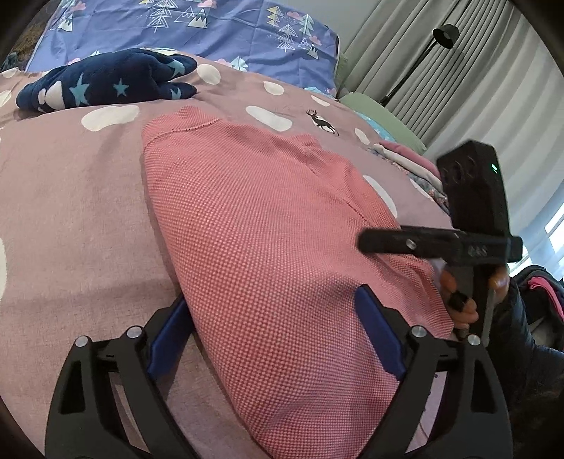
- For this image, determine the depth of the spot at pixel 424,221. Measure in inches. Digits only.
= 10.6
- How far back from the lens is the spot at pixel 210,136 in inches? Digits only.
= 5.3
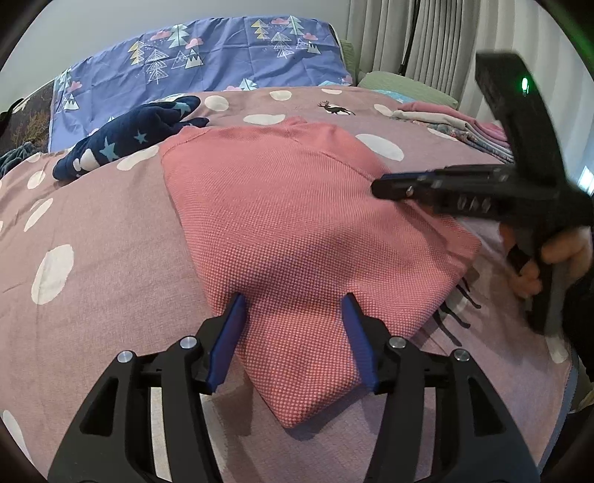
- For this image, determine the depth of the spot at pixel 400,294. Measure in inches. Digits only.
= 4.6
- How far back from the lens is the spot at pixel 394,416 in inches? Digits only.
= 1.7
